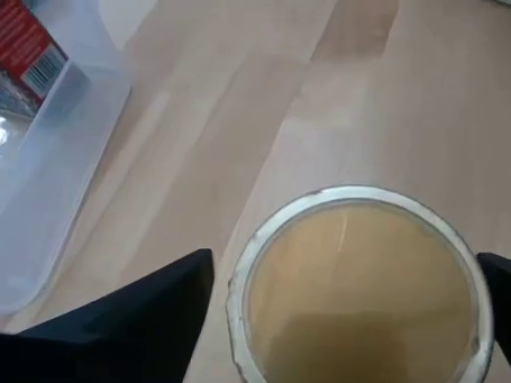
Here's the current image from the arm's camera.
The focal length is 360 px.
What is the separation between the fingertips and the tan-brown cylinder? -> ~1.0 inches
